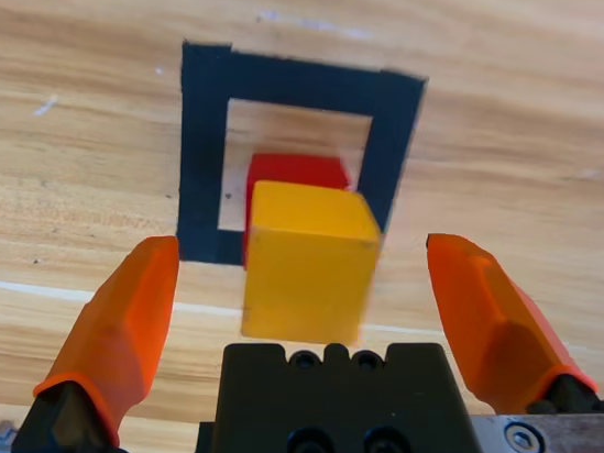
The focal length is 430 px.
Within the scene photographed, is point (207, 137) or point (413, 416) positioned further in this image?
point (207, 137)

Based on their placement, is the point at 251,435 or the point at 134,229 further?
the point at 134,229

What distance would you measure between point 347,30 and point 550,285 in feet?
0.55

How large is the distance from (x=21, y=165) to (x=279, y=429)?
187 mm

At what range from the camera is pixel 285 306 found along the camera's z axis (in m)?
0.13

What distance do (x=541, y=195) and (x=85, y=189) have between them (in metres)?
0.22

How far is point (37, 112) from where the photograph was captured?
18.3cm

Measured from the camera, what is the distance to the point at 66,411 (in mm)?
77

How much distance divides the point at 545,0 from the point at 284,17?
10.3cm

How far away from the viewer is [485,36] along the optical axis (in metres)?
0.18

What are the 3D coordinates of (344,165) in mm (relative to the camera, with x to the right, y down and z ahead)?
(19, -28, 198)

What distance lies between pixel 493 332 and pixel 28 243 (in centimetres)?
21.2

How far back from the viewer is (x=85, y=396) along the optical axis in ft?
0.27

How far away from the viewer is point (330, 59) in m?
0.18

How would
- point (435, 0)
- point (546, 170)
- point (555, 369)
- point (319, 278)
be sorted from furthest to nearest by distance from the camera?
point (546, 170) > point (435, 0) > point (319, 278) > point (555, 369)

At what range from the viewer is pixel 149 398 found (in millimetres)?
257

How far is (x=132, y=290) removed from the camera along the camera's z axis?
106 millimetres

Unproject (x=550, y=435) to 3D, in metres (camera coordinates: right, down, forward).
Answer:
(0.043, 0.036, 0.075)

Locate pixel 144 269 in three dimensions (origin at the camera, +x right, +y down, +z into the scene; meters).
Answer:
(-0.042, 0.012, 0.114)

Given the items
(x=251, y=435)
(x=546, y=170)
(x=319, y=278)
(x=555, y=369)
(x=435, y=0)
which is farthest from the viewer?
(x=546, y=170)

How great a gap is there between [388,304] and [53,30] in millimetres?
201

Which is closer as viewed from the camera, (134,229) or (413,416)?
(413,416)

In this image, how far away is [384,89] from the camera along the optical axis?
18.4 cm
